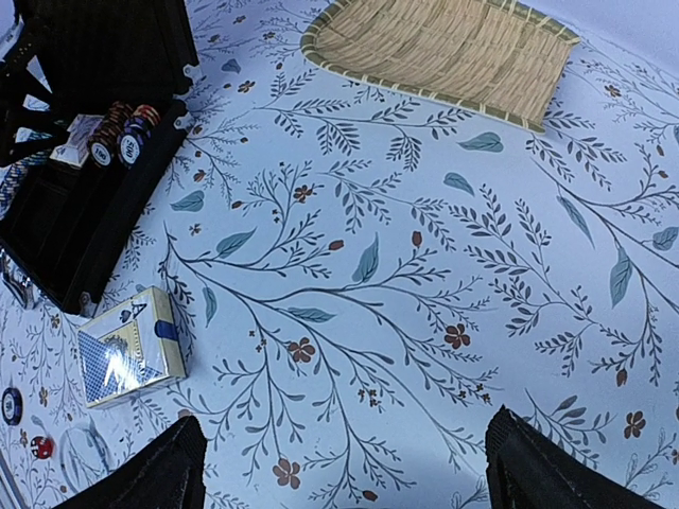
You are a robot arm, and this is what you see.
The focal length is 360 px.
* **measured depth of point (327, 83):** 28 centimetres
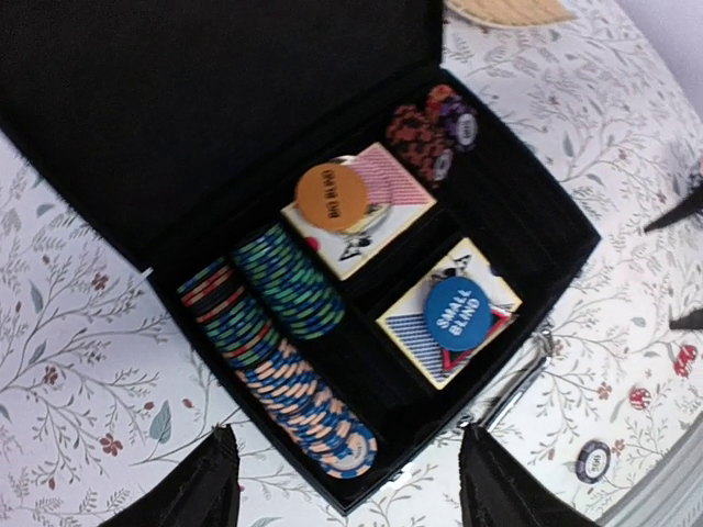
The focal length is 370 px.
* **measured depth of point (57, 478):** 20 centimetres
